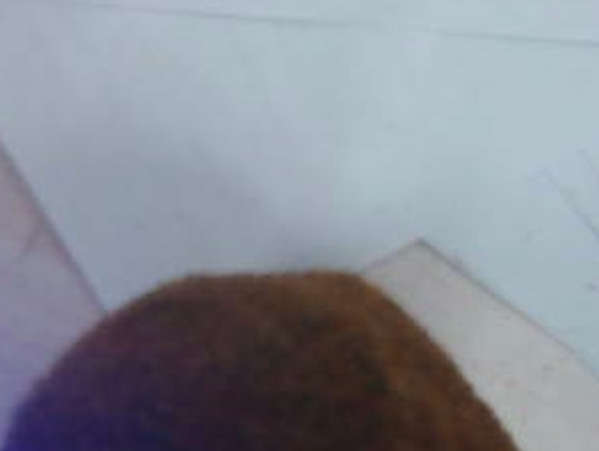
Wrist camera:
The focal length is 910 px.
Query: What is the depth separation between the point at (328, 359) and the point at (499, 379), the farther of the two? Round it.
Result: ~6 cm.
Query: What's the camera's distance to the point at (370, 115)? Round it.
Result: ~13 cm.
Query: Based on this photo, what's the distance between the point at (499, 379) and the point at (370, 115)? Round it.
Result: ~5 cm.
Query: Is the camera more than 5 cm away from the point at (73, 407)?
Result: Yes.
Query: Estimate the camera's range to the point at (69, 341). Round it.
Result: ~13 cm.
Query: Distance, the point at (73, 407) to the point at (125, 198)? Round it.
Result: ~5 cm.
Query: What's the camera depth reading for the point at (125, 198)? Round it.
Result: ~13 cm.
